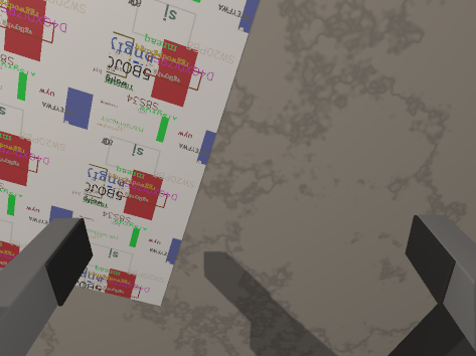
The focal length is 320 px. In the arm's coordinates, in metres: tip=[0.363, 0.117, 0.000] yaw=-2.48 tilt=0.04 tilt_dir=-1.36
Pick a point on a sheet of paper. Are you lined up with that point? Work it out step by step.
Sheet of paper: pixel (78, 74)
Going straight down, the gripper lands at: (244, 176)
Offset right in the picture ≈ -0.067 m
Offset up in the picture ≈ 0.049 m
Picture right, in the arm's axes = (cos(yaw), sin(yaw)) = (cos(-2.48), sin(-2.48)) = (-0.789, -0.614)
Picture up, in the arm's axes = (-sin(yaw), cos(yaw)) = (0.614, -0.789)
Move = offset right × picture right + offset up × picture up = -0.067 × (-0.789, -0.614) + 0.049 × (0.614, -0.789) = (0.083, 0.002) m
Goal = tip + move = (0.363, 0.117) + (0.083, 0.002) = (0.446, 0.119) m
Distance to move = √(0.083² + 0.002²) = 0.083 m
Lined up (within 0.02 m)? 0.083 ≥ 0.02, so no
